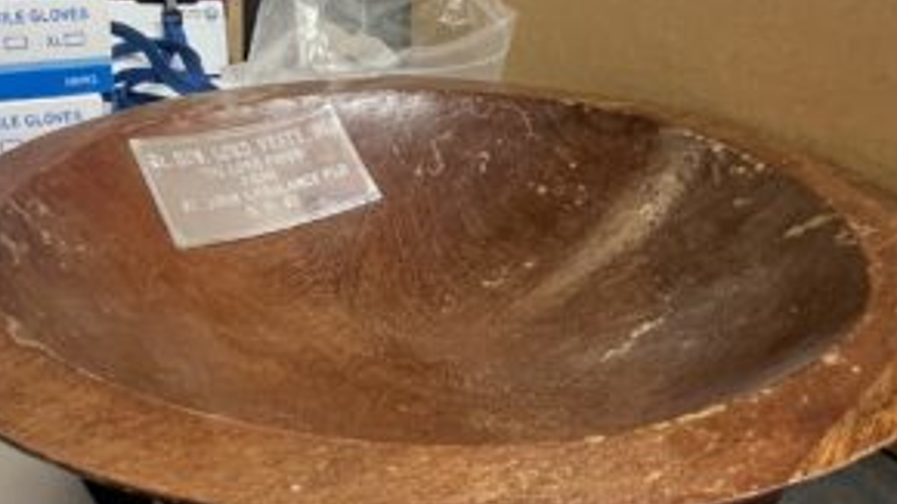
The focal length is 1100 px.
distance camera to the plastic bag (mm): 640
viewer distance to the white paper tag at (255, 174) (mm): 454
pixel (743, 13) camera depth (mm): 473
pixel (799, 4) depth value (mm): 450
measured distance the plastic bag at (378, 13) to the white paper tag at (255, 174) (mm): 219
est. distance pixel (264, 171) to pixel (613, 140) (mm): 151
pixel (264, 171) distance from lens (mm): 458
